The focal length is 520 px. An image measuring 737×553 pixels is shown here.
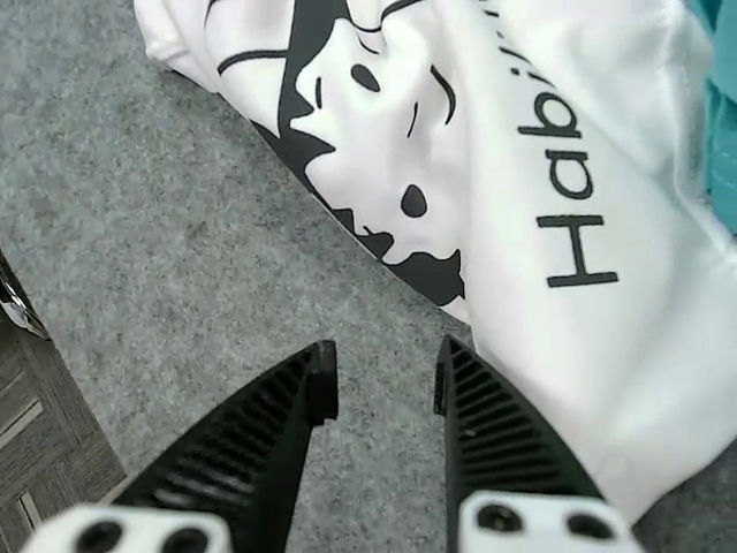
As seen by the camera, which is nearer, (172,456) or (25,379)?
(172,456)

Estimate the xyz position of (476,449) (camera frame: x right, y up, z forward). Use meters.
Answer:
(0.021, -0.031, 0.091)

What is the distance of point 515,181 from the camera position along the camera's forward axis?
0.12m

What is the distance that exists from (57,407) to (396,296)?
59.81 inches

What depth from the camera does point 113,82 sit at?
243 mm

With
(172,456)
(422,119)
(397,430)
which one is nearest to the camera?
(172,456)

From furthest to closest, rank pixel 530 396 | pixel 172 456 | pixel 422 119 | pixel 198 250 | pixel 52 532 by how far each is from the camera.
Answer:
1. pixel 198 250
2. pixel 422 119
3. pixel 530 396
4. pixel 172 456
5. pixel 52 532

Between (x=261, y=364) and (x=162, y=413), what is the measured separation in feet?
0.16

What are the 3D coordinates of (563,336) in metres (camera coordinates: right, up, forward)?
(0.045, -0.014, 0.113)

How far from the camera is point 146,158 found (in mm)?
231

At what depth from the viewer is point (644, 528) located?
0.494 feet

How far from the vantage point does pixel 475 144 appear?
4.81 inches

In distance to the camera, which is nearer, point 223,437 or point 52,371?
point 223,437

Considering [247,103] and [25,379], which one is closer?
[247,103]

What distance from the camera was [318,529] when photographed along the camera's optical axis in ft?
0.61

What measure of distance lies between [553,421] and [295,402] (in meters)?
0.06

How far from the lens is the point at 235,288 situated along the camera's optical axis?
0.21 meters

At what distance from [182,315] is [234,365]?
0.03 meters

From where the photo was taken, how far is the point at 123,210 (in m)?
0.23

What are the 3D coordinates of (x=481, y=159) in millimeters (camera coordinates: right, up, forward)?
(29, 26, 121)

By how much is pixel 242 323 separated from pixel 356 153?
0.09 metres

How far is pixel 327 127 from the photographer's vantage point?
0.502 feet

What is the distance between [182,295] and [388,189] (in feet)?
0.36
